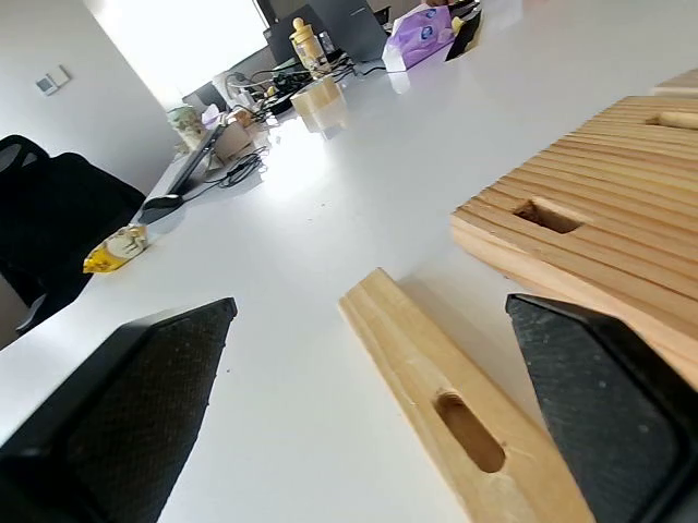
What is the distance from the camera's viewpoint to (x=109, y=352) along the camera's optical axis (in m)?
0.061

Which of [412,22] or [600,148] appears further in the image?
[412,22]

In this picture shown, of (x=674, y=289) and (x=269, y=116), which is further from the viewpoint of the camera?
(x=269, y=116)

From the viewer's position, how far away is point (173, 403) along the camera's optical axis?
69 millimetres

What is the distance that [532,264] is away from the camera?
0.153 meters

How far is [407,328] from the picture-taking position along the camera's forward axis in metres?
0.160

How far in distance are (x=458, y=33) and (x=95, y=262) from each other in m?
0.791

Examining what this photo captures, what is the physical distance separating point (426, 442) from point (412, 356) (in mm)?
37

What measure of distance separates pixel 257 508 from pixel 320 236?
224mm

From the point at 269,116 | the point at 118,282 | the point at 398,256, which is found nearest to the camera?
the point at 398,256

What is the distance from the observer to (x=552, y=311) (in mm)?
76

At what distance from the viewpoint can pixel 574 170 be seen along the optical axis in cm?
18.1

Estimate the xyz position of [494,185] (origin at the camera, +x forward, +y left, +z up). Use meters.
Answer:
(0.201, -0.082, 0.059)

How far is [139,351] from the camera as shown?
6.1 centimetres

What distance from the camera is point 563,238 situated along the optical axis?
14.9cm

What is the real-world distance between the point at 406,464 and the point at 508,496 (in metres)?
0.045

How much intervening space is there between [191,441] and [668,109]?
270mm

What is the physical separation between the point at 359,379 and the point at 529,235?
11.2 centimetres

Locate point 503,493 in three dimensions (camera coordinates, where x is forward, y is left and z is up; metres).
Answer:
(0.100, -0.043, -0.063)

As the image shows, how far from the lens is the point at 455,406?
0.418 feet

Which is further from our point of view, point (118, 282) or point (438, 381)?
point (118, 282)

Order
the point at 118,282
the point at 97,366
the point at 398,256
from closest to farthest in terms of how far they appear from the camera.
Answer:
1. the point at 97,366
2. the point at 398,256
3. the point at 118,282

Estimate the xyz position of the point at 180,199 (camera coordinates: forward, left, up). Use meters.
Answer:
(0.722, 0.391, 0.182)
